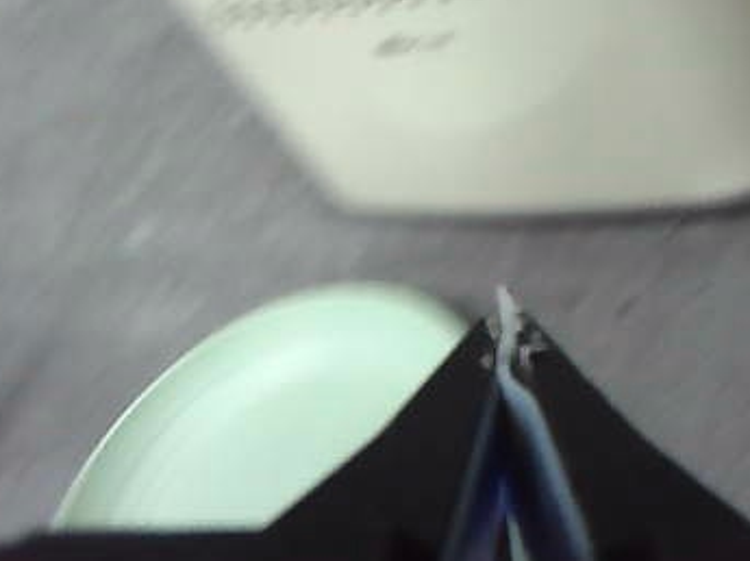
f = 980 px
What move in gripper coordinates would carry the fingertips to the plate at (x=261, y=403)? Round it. Left by 4 inches, down by 7 inches, forward by 10 inches
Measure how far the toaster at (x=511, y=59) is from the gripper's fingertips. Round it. 9 inches
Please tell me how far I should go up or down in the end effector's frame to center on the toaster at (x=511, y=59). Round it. Down by 1 inch
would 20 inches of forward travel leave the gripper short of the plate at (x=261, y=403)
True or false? False
